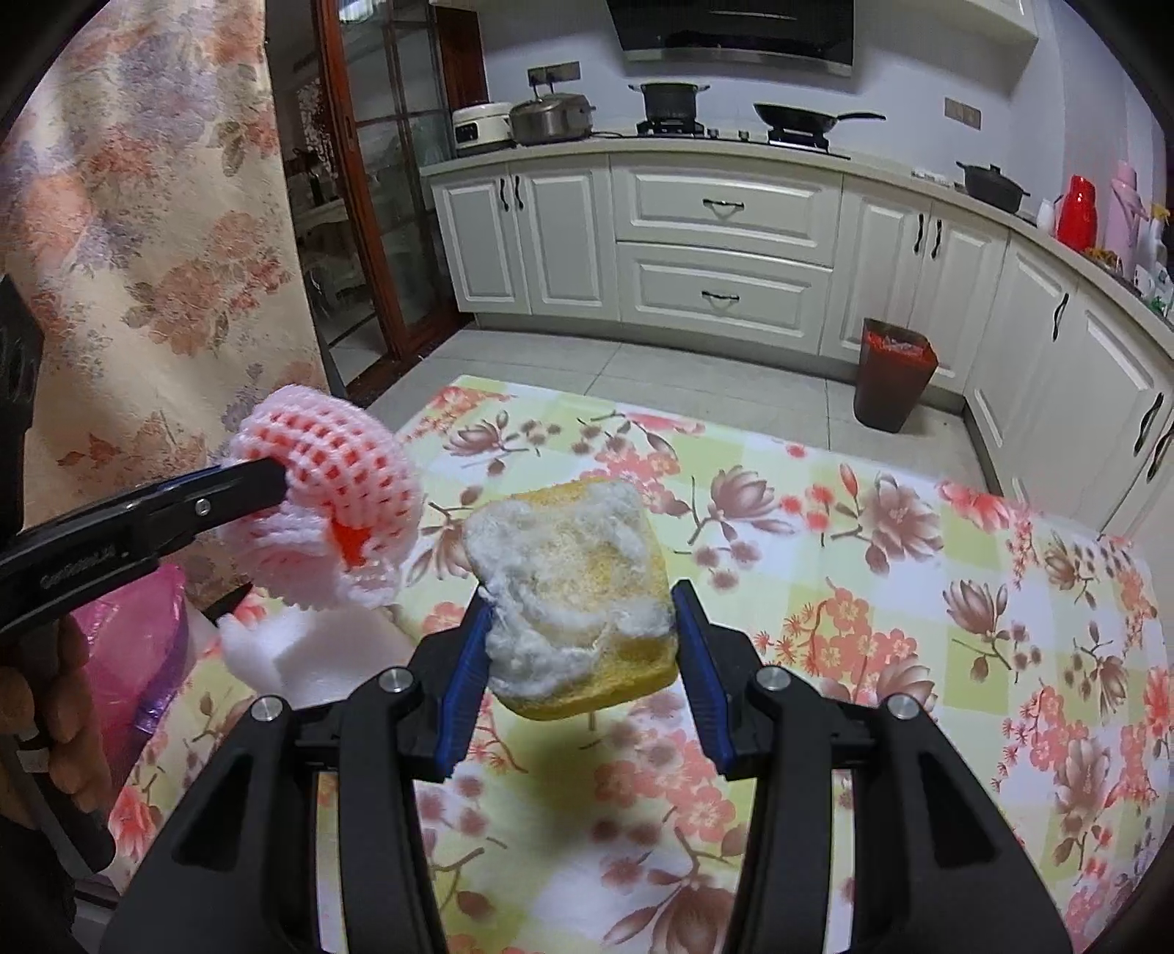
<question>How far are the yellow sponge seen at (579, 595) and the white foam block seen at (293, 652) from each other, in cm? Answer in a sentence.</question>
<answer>As the crow flies, the yellow sponge to the white foam block is 17.6 cm.</answer>
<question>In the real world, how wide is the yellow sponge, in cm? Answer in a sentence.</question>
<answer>The true width of the yellow sponge is 4.6 cm.</answer>
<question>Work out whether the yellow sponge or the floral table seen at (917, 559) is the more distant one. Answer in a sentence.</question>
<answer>Between the yellow sponge and the floral table, the more distant from the lens is the floral table.</answer>
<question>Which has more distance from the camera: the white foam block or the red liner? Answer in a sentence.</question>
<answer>Looking at the red liner and the white foam block, the one further back is the red liner.</answer>
